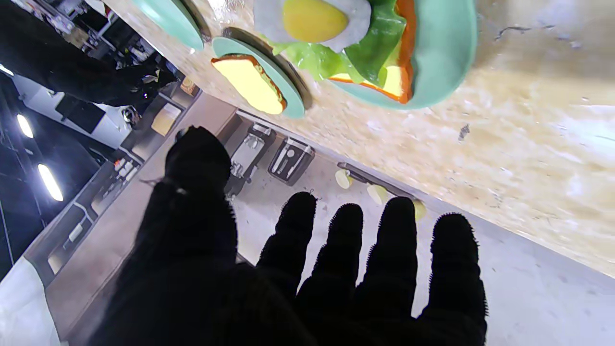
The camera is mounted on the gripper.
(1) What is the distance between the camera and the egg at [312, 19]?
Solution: 17 cm
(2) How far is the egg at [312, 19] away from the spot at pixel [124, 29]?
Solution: 325 cm
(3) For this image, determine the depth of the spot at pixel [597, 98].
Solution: 15 cm
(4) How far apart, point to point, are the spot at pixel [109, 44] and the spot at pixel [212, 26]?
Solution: 300 cm
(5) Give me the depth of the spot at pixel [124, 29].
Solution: 254 cm
